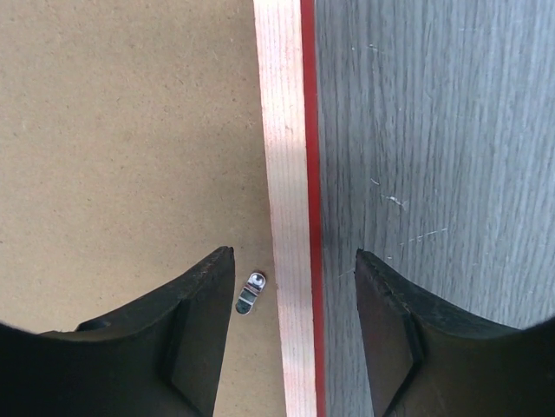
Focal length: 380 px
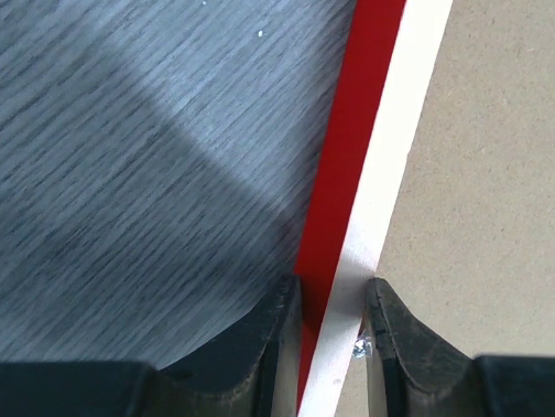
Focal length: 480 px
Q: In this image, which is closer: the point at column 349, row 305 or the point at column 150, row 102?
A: The point at column 150, row 102.
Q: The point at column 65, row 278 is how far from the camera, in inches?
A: Approximately 4.7 in.
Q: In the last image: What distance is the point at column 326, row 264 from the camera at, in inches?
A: Approximately 5.5 in.
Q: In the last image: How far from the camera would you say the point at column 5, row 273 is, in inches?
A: Approximately 4.5 in.
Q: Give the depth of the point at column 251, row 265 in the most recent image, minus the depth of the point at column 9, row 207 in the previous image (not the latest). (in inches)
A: -2.4 in.
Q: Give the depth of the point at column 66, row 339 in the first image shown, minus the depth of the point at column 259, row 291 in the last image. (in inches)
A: -4.2 in.
